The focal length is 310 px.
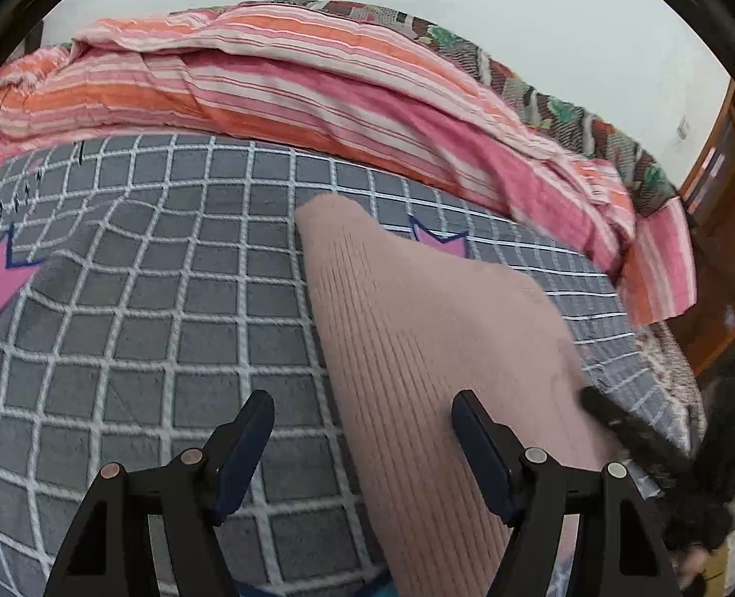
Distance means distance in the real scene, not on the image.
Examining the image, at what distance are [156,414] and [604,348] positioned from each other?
49.7 cm

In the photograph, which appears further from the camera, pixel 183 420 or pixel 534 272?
pixel 534 272

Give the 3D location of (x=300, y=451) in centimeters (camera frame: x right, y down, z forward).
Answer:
(-3.3, 7.5, 13.5)

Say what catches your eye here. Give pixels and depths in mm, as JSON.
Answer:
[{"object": "pink knitted garment", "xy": [417, 348], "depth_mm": 148}, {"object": "grey checked blanket", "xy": [144, 329], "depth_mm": 147}]

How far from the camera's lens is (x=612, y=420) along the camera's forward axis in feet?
0.494

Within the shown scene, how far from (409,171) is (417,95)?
0.106 metres

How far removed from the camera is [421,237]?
0.318m

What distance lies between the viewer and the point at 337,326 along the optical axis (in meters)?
0.160

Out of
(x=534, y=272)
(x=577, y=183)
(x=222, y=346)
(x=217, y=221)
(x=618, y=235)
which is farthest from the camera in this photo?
(x=618, y=235)

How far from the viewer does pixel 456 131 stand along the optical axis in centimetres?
34.3

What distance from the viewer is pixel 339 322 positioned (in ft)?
0.530

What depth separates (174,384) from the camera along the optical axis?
0.133 meters

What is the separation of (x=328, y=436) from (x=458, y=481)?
2.91 inches

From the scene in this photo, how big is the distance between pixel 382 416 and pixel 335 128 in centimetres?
33.3

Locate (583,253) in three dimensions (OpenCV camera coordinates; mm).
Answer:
(411, -92, 471)

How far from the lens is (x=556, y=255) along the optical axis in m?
0.409

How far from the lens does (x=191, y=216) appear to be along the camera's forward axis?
22.9 centimetres
